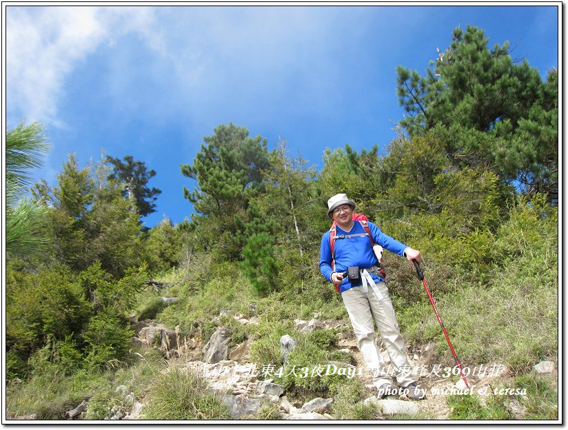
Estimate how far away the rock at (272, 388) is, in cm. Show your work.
Endpoints: (257, 385), (284, 391)
Physical span ~ 37.1 cm
Span in the image = sqrt((284 - 257)**2 + (391 - 385)**2) = 28 px
Focal length ~ 300 px
Depth = focal length * physical span / span in the image = 300 * 37.1 / 28 = 397.5 cm
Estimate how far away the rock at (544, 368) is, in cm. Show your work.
Endpoints: (533, 368), (554, 366)
Physical span ~ 20.9 cm
Span in the image = sqrt((554 - 533)**2 + (368 - 366)**2) = 21 px
Depth = focal length * physical span / span in the image = 300 * 20.9 / 21 = 298.6 cm
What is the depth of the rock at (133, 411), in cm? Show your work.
Endpoints: (122, 419), (142, 404)
Physical span ~ 35.3 cm
Span in the image = sqrt((142 - 122)**2 + (419 - 404)**2) = 25 px
Depth = focal length * physical span / span in the image = 300 * 35.3 / 25 = 423.6 cm
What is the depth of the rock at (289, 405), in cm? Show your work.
Endpoints: (281, 397), (298, 413)
Physical span ~ 28.8 cm
Span in the image = sqrt((298 - 281)**2 + (413 - 397)**2) = 23 px
Depth = focal length * physical span / span in the image = 300 * 28.8 / 23 = 375.7 cm
